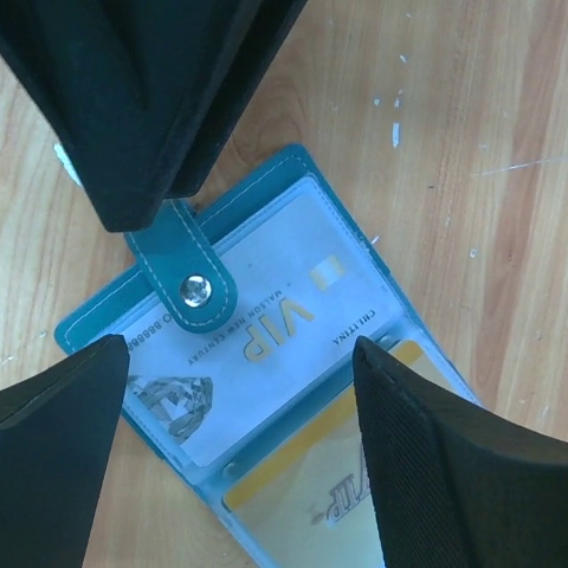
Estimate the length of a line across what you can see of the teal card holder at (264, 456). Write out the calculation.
Physical size ≈ 10.0 cm
Opposite edges: (174, 471), (392, 277)
Apparent size = √((392 - 174)² + (471 - 277)²) = 292 px
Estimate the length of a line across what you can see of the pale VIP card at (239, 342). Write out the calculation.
Physical size ≈ 9.0 cm
Opposite edges: (151, 417), (358, 242)
Apparent size = √((358 - 151)² + (417 - 242)²) = 271 px
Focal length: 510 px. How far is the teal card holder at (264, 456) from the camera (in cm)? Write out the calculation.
Depth = focal length × physical size / apparent size = 510 × 10.0 / 292 = 17.5 cm
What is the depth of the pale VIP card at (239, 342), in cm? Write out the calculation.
Depth = focal length × physical size / apparent size = 510 × 9.0 / 271 = 16.9 cm
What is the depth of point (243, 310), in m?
0.168
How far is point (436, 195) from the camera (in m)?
0.188
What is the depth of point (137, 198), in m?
0.117
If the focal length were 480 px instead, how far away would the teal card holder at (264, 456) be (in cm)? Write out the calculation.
Depth = focal length × physical size / apparent size = 480 × 10.0 / 292 = 16.4 cm
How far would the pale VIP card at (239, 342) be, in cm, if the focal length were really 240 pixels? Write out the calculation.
Depth = focal length × physical size / apparent size = 240 × 9.0 / 271 = 8.0 cm
